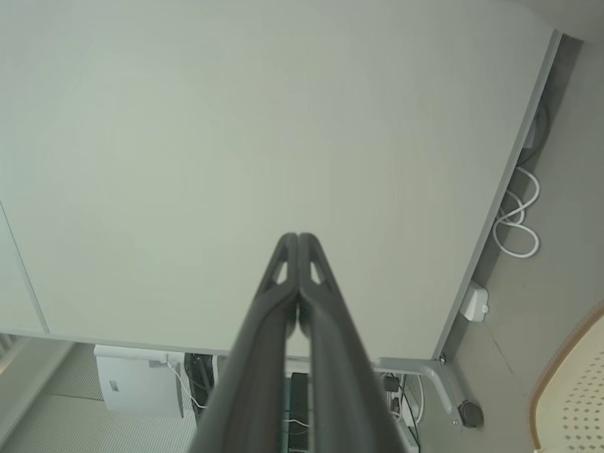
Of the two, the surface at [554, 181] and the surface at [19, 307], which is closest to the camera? The surface at [554, 181]
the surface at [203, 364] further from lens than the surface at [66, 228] Yes
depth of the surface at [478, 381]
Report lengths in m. 0.849 meters
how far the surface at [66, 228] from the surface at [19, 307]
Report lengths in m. 0.353 meters
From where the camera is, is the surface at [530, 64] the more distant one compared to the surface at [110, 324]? No
